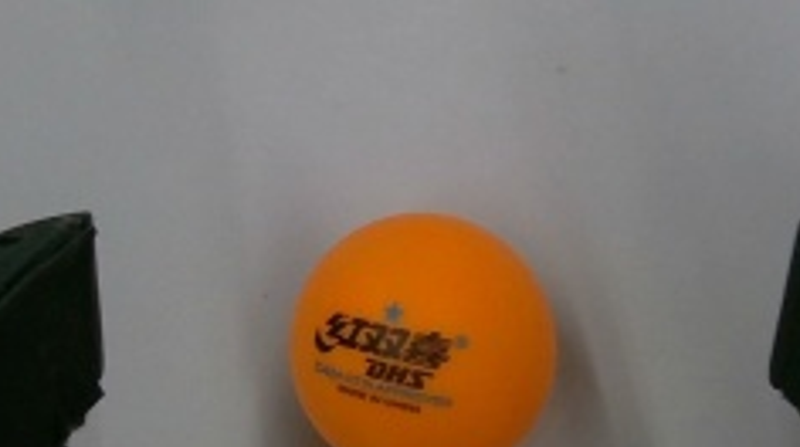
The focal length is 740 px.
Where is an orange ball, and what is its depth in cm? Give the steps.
Pixel: (425, 340)
Opposite edges: (293, 348), (554, 348)
Size in the image = 554 − 293 = 261 px
Actual size ≈ 3.7 cm
Depth = focal length × actual size ÷ size in the image = 740 × 3.7 ÷ 261 = 10.5 cm
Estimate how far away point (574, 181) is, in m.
0.14
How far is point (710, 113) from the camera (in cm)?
14.5
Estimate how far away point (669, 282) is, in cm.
13.4
